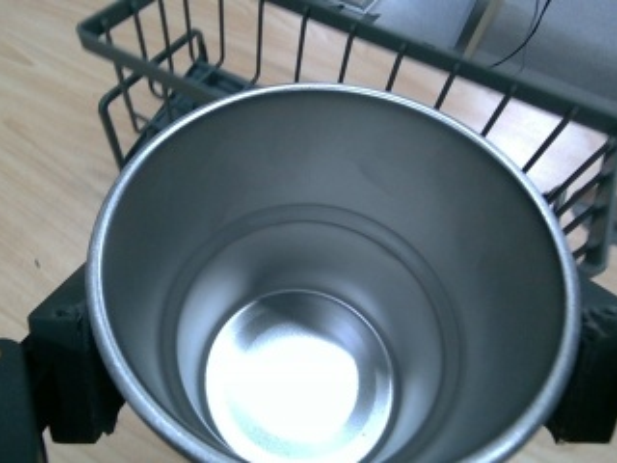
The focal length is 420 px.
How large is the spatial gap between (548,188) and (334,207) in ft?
0.87

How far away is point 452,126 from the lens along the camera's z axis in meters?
0.07

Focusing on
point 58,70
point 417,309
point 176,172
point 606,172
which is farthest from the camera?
point 58,70

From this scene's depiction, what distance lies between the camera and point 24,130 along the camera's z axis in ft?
0.91

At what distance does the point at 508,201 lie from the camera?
7.2 centimetres

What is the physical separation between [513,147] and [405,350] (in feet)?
0.89

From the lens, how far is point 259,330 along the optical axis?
11.6 centimetres

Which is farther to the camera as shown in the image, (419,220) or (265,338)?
(265,338)

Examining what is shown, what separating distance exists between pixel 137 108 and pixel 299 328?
0.824ft

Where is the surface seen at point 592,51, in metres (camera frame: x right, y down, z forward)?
(1.056, -0.673, 1.636)

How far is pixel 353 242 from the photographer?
102 millimetres

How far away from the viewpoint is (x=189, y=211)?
8.4cm

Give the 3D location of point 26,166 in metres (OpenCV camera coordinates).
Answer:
(-0.185, -0.042, 0.260)

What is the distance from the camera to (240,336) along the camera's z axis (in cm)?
11.4

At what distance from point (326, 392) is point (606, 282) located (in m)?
0.24

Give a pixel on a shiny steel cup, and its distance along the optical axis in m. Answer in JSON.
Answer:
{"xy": [332, 290], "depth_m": 0.117}

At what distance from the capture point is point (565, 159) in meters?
0.32
